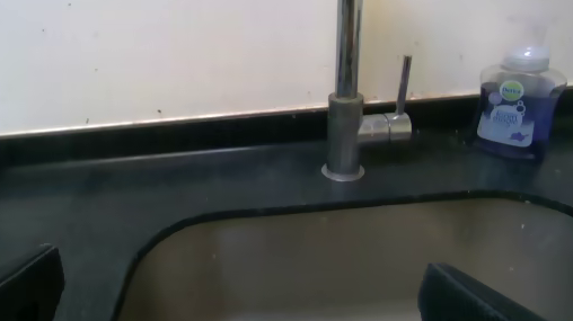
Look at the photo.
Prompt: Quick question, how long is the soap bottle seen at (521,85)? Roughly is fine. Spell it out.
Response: thirteen centimetres

